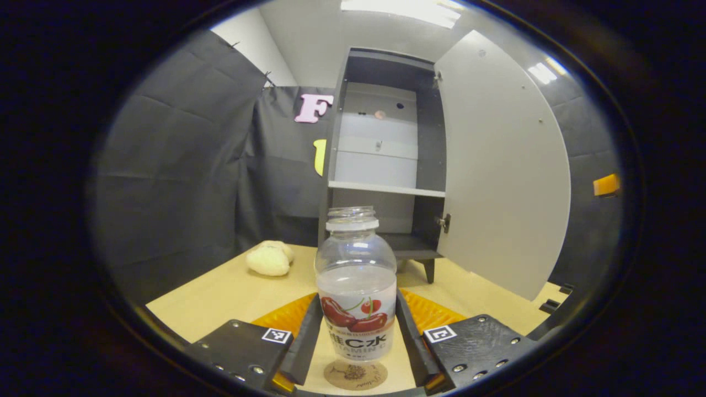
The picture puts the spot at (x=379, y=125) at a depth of fifty-eight centimetres.
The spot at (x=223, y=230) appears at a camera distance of seventy-three centimetres.
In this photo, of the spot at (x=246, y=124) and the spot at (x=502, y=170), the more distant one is the spot at (x=246, y=124).
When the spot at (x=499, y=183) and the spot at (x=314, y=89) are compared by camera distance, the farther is the spot at (x=314, y=89).
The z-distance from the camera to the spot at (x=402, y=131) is sixty centimetres.
